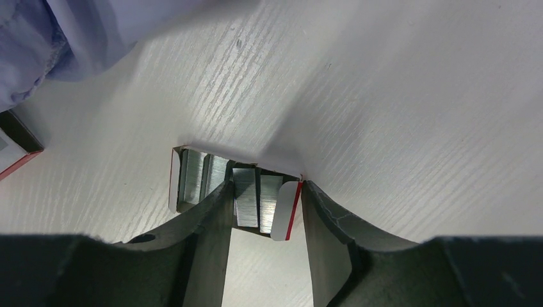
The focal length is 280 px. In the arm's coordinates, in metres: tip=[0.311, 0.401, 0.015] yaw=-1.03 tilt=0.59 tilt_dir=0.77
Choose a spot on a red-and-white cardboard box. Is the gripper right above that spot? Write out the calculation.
Red-and-white cardboard box: pixel (21, 147)
Where the gripper would land: (267, 185)
Error right in the image ≈ -0.146 m
Error up in the image ≈ 0.015 m
Image right, in the arm's axes = (cos(yaw), sin(yaw)) = (cos(-1.03), sin(-1.03)) = (0.515, -0.857)
Image up, in the arm's axes = (-sin(yaw), cos(yaw)) = (0.857, 0.515)
Move = error right · image right + error up · image up = -0.146 · (0.515, -0.857) + 0.015 · (0.857, 0.515) = (-0.062, 0.133) m
Goal = tip + move = (0.311, 0.401) + (-0.062, 0.133) = (0.249, 0.534) m
Length of the move = √((-0.062)² + 0.133²) = 0.147 m
Lined up (within 0.02 m)? 0.147 ≥ 0.02, so no
